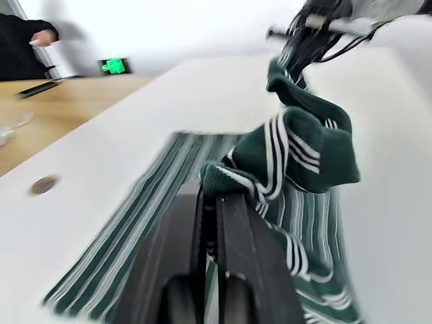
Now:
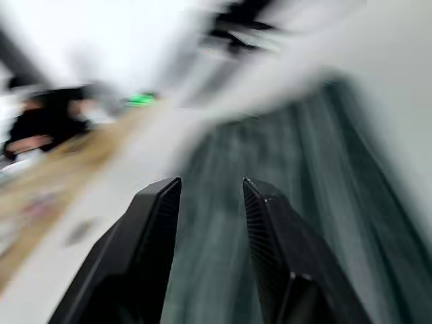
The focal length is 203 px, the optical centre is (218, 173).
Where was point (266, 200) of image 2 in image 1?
on the gripper
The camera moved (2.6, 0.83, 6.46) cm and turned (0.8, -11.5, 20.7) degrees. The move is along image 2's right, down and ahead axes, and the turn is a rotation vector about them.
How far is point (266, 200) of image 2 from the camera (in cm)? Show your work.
Match in image 1: it moves with the camera, so can't triangulate
Depth ≈ 7.0 cm
